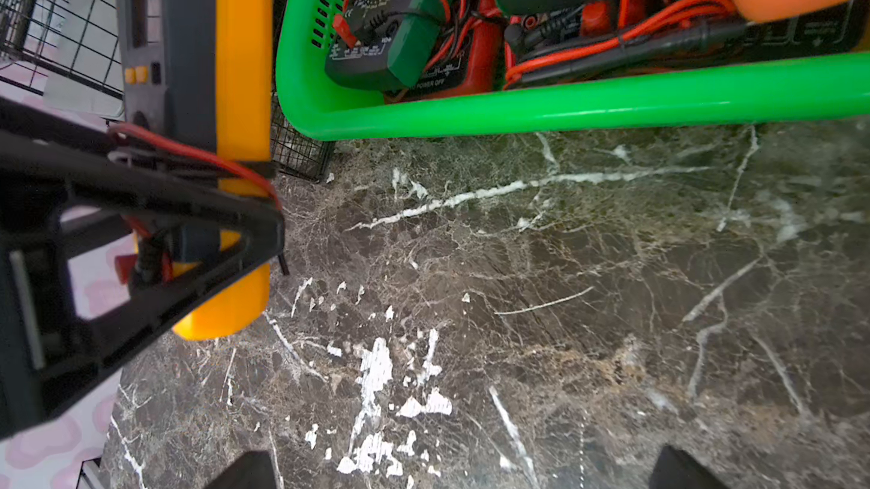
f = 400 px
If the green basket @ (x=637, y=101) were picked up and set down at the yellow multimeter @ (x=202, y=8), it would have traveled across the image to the left.
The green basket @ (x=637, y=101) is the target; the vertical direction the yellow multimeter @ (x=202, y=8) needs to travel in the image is down.
